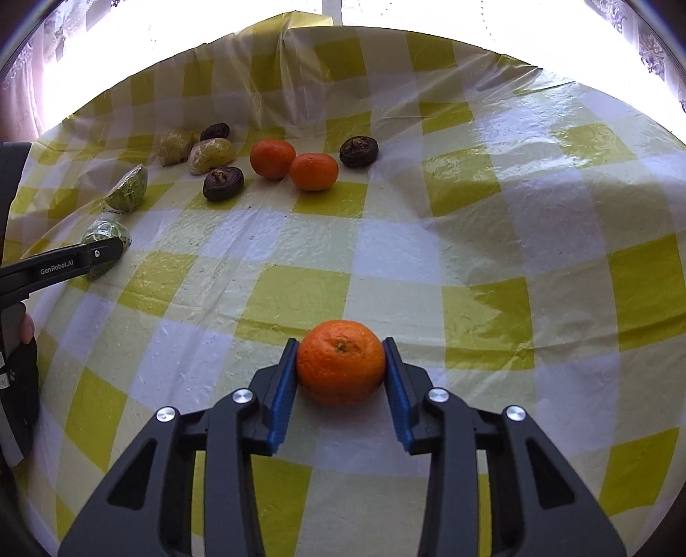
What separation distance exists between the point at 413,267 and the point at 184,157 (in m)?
0.341

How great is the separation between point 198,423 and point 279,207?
18.0 cm

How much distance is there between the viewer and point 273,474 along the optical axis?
92 millimetres

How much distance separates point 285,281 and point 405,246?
3.36 inches

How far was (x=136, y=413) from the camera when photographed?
0.101 m

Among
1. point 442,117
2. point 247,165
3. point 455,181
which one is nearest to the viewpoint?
point 455,181

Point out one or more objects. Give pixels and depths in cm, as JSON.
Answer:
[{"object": "tangerine", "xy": [340, 361], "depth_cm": 9.6}]

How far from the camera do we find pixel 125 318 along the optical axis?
14.0 centimetres

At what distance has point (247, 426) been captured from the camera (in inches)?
2.65

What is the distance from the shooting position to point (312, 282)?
161 millimetres

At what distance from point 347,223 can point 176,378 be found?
15.8 cm

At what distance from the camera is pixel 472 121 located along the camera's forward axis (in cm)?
19.5

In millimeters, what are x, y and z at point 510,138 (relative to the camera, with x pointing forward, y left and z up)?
(155, -132, 114)

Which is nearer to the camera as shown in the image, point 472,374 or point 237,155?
point 472,374

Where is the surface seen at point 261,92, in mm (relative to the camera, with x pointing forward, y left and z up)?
(272, 106, 250)

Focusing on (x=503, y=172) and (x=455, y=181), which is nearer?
(x=503, y=172)

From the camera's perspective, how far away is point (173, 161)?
292 mm

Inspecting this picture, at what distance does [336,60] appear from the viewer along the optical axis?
0.240 meters
